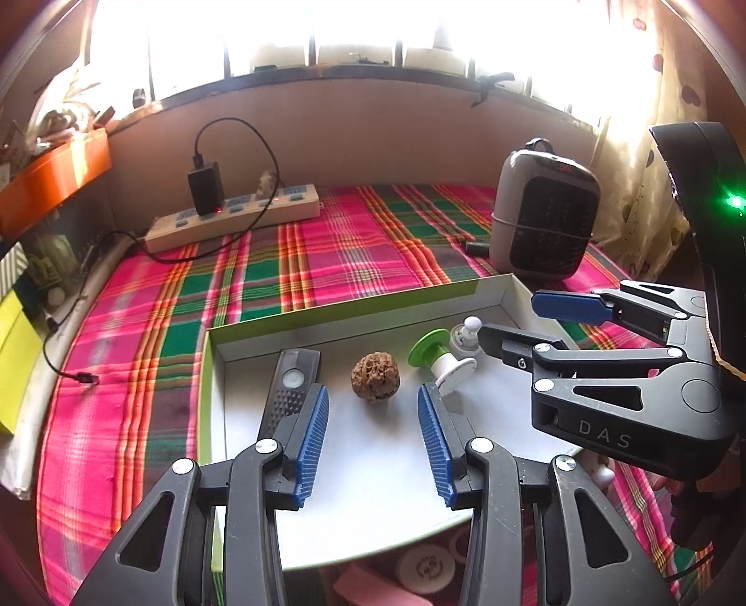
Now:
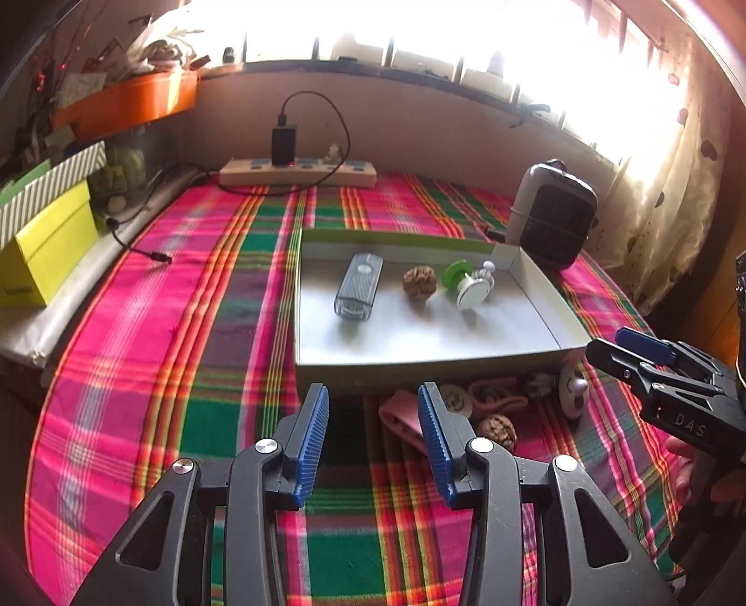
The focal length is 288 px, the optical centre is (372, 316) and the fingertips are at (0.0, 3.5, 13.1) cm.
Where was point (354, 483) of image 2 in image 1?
out of view
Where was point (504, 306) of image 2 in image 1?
[498, 372]
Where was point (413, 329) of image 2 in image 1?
[374, 451]
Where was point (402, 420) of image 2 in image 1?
[359, 604]
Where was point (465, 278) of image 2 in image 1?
[442, 356]
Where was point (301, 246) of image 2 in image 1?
[215, 353]
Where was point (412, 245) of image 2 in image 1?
[362, 313]
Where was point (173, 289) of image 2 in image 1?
[103, 421]
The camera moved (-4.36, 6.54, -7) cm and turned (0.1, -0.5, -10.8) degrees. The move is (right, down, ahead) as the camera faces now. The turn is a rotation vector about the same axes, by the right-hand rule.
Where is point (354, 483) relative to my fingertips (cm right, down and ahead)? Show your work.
Same point in image 1: out of view, so can't triangulate
Depth by eye ≈ 13.4 cm
Right of the camera ≈ -0.9 cm
Down from the camera ≈ 8.8 cm
Offset = (right, down, depth) − fingertips = (-0.9, 8.8, 13.4) − (0.0, 3.5, 13.1) = (-0.9, 5.3, 0.3) cm
Would the fingertips close on that exact spot? no
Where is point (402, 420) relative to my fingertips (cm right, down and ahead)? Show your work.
Same point in image 1: (359, 604)
Lens distortion: too large to triangulate
Depth by eye ≈ 14.5 cm
Right of the camera ≈ 1.6 cm
Down from the camera ≈ 5.5 cm
Offset = (right, down, depth) − fingertips = (1.6, 5.5, 14.5) − (0.0, 3.5, 13.1) = (1.6, 2.0, 1.4) cm
Would the fingertips close on that exact spot? no
